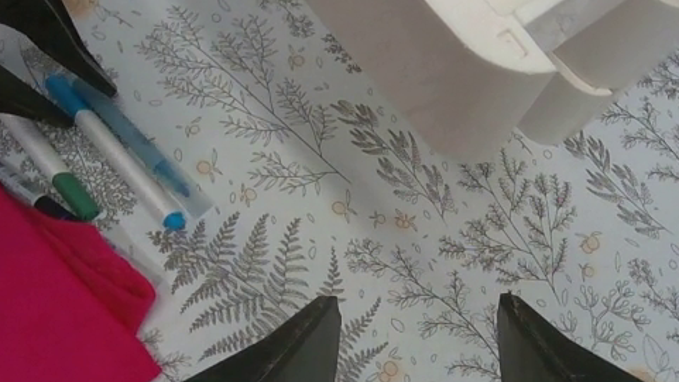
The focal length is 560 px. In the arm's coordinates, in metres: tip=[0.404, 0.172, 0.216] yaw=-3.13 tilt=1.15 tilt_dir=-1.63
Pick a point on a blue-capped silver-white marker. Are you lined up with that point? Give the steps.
Blue-capped silver-white marker: pixel (147, 189)
Spot straight below the gripper: (365, 356)
Gap right in the image ≈ -0.137 m
Gap up in the image ≈ 0.097 m
Image right, in the arm's axes = (cos(yaw), sin(yaw)) = (cos(-3.13), sin(-3.13)) = (-1.000, -0.012)
Image up, in the arm's axes = (-sin(yaw), cos(yaw)) = (0.012, -1.000)
Move = gap right × image right + gap up × image up = -0.137 × (-1.000, -0.012) + 0.097 × (0.012, -1.000) = (0.138, -0.095) m
Goal = tip + move = (0.404, 0.172) + (0.138, -0.095) = (0.542, 0.077) m
Distance to move = √(0.138² + (-0.095)²) = 0.168 m
Lined up (within 0.02 m)? 0.168 ≥ 0.02, so no
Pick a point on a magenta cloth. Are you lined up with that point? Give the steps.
Magenta cloth: pixel (59, 309)
Spot straight below the gripper: (365, 356)
Gap right in the image ≈ -0.170 m
Gap up in the image ≈ 0.021 m
Image right, in the arm's axes = (cos(yaw), sin(yaw)) = (cos(-3.13), sin(-3.13)) = (-1.000, -0.012)
Image up, in the arm's axes = (-sin(yaw), cos(yaw)) = (0.012, -1.000)
Move = gap right × image right + gap up × image up = -0.170 × (-1.000, -0.012) + 0.021 × (0.012, -1.000) = (0.170, -0.019) m
Goal = tip + move = (0.404, 0.172) + (0.170, -0.019) = (0.574, 0.153) m
Distance to move = √(0.170² + (-0.019)²) = 0.171 m
Lined up (within 0.02 m)? 0.171 ≥ 0.02, so no
